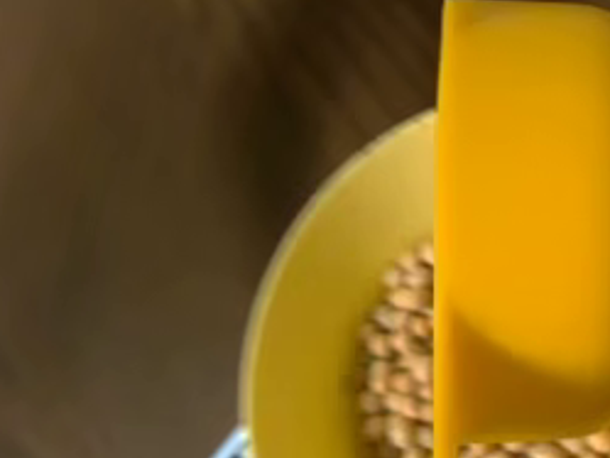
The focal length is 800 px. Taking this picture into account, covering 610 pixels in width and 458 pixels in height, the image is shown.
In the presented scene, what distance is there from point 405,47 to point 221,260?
0.364 feet

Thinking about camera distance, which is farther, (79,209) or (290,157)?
(79,209)

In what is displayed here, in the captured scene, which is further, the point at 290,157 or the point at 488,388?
the point at 290,157

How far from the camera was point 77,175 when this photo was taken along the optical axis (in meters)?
0.413

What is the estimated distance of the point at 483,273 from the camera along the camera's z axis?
8.6cm

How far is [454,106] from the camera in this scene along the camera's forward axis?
0.093m

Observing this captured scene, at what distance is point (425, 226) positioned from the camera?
0.204m

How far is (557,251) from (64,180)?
36.2 cm

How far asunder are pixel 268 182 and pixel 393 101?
6.1 centimetres

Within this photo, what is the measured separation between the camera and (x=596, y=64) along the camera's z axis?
0.094 m

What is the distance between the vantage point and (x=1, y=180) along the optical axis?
454 millimetres

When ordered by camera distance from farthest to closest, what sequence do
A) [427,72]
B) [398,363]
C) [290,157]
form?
[290,157] > [427,72] > [398,363]

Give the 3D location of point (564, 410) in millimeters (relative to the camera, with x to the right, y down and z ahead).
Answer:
(31, 21, 89)

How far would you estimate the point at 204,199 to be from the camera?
1.143ft

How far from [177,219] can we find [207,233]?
0.074 ft

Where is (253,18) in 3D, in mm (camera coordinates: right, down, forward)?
(-21, -94, 373)

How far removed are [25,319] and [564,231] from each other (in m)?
0.352

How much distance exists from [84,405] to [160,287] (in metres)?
0.060

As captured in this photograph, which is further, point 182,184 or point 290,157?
point 182,184

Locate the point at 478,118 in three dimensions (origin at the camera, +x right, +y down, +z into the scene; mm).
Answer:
(20, -13, 91)

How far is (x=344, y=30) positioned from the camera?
33.5 centimetres

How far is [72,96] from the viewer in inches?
17.31

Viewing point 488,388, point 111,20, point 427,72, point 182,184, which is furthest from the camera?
point 111,20
